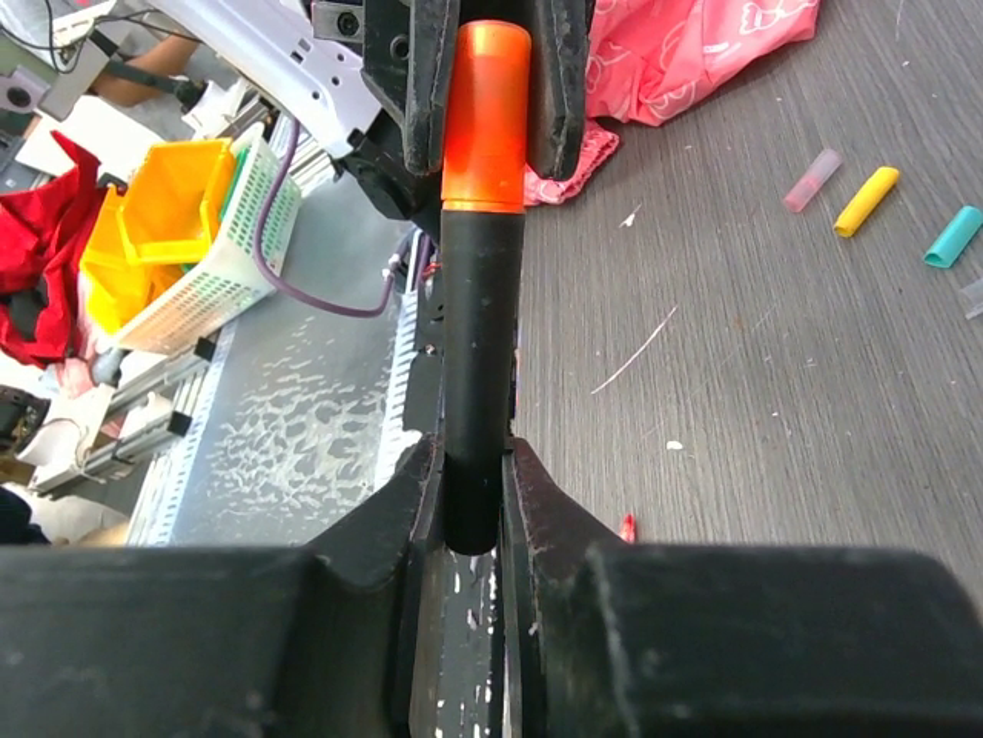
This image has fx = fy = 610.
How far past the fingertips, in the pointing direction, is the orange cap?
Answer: 0.8 in
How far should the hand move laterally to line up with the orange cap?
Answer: 0.1 in right
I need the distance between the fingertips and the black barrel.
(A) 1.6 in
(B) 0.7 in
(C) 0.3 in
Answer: (A) 1.6 in
